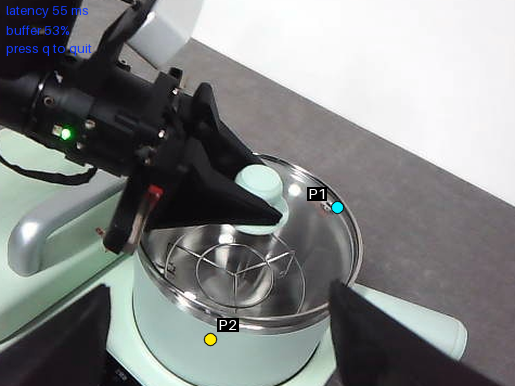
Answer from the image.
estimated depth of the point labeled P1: 360 millimetres
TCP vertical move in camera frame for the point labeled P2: down
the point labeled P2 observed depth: 298 millimetres
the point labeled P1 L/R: right
